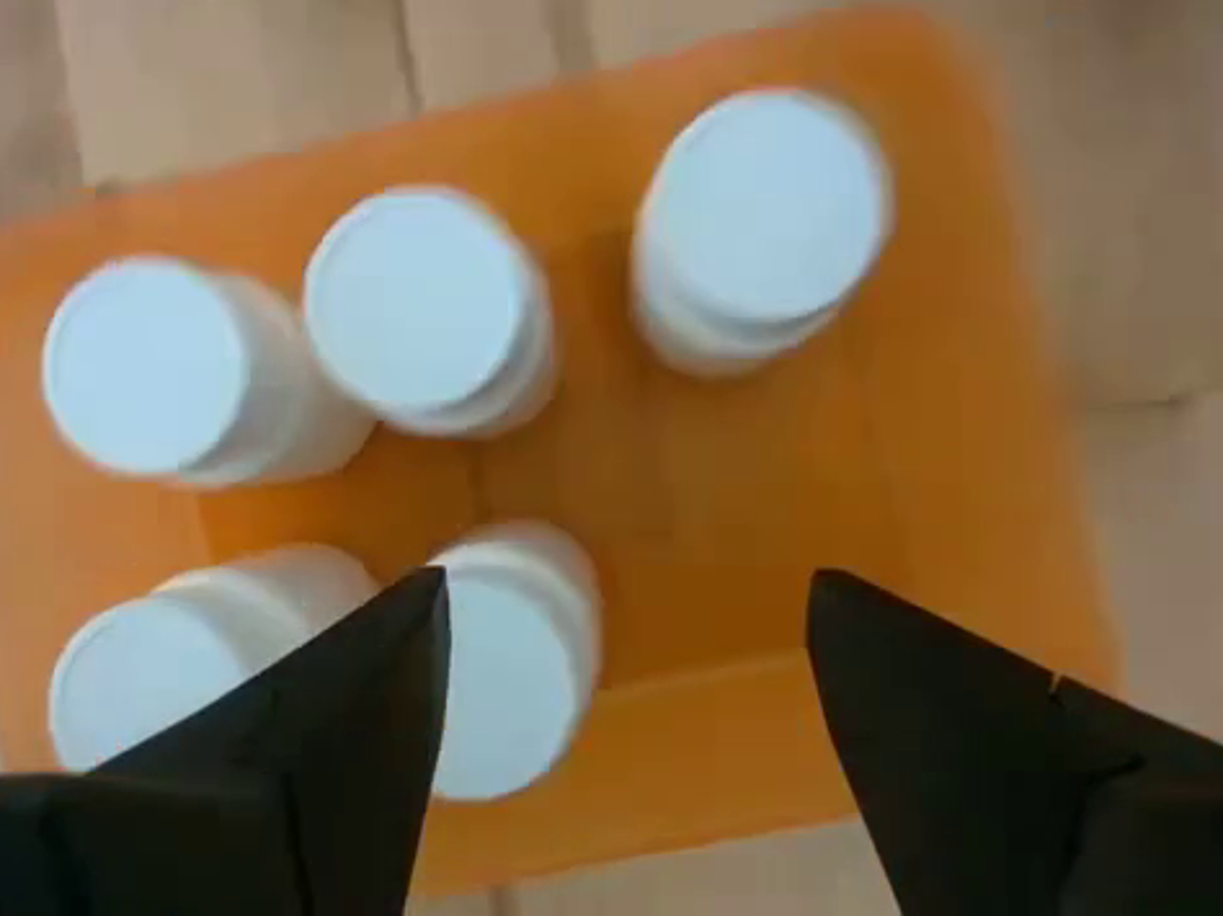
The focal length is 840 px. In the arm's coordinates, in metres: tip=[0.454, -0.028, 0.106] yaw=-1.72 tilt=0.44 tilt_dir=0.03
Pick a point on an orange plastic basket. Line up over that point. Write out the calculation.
Orange plastic basket: pixel (937, 478)
Going straight down, the gripper lands at: (633, 570)
Gap right in the picture ≈ 0.073 m
Gap up in the picture ≈ 0.022 m
Picture right, in the arm's axes = (cos(yaw), sin(yaw)) = (cos(-1.72), sin(-1.72)) = (-0.149, -0.989)
Picture up, in the arm's axes = (-sin(yaw), cos(yaw)) = (0.989, -0.149)
Move = gap right × picture right + gap up × picture up = 0.073 × (-0.149, -0.989) + 0.022 × (0.989, -0.149) = (0.011, -0.075) m
New position = tip + move = (0.454, -0.028) + (0.011, -0.075) = (0.465, -0.103) m
Distance to move = √(0.011² + (-0.075)²) = 0.076 m
Lined up to begin with (within 0.02 m)? 0.076 ≥ 0.02, so no
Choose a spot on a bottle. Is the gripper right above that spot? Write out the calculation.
Bottle: pixel (762, 205)
Going straight down, the gripper lands at: (633, 570)
Gap right in the picture ≈ 0.020 m
Gap up in the picture ≈ 0.060 m
Picture right, in the arm's axes = (cos(yaw), sin(yaw)) = (cos(-1.72), sin(-1.72)) = (-0.149, -0.989)
Picture up, in the arm's axes = (-sin(yaw), cos(yaw)) = (0.989, -0.149)
Move = gap right × picture right + gap up × picture up = 0.020 × (-0.149, -0.989) + 0.060 × (0.989, -0.149) = (0.056, -0.029) m
New position = tip + move = (0.454, -0.028) + (0.056, -0.029) = (0.510, -0.057) m
Distance to move = √(0.056² + (-0.029)²) = 0.063 m
Lined up (within 0.02 m)? 0.063 ≥ 0.02, so no
